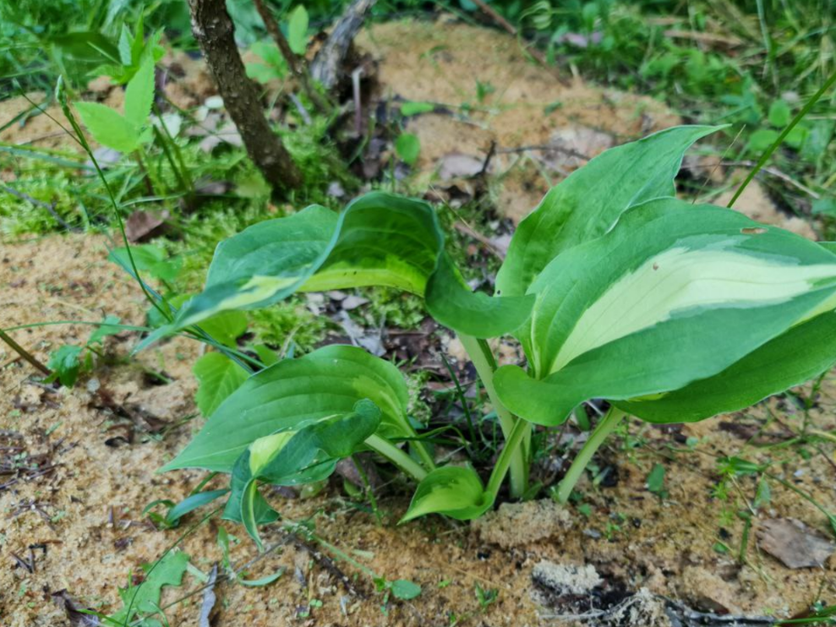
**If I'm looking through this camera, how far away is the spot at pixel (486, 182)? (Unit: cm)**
49.2

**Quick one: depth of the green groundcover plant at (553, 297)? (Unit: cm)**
27.9

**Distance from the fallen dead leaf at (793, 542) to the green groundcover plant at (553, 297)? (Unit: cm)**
15.7

